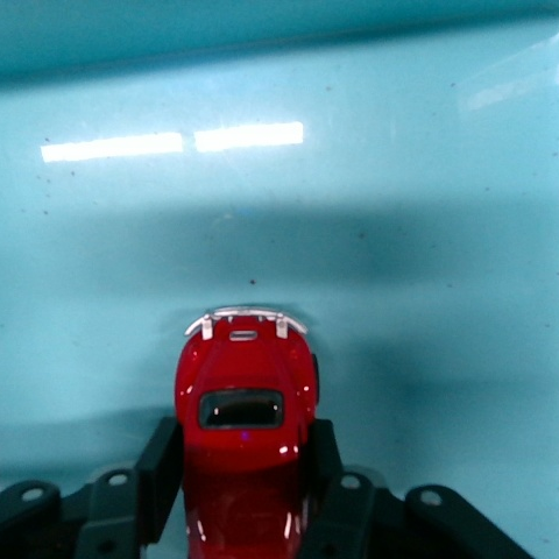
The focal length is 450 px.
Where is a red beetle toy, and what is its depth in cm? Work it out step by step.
Position in the image: (247, 373)
Edges: (184, 432), (308, 432)
Span in pixels = 308 - 184 = 124 px
Actual span ≈ 3.6 cm
Distance = focal length × actual span / span in pixels = 450 × 3.6 / 124 = 13.1 cm
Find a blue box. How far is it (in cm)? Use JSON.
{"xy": [412, 175], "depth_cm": 15.2}
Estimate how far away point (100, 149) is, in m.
0.146
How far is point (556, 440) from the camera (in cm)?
17.4
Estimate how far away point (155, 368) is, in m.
0.161
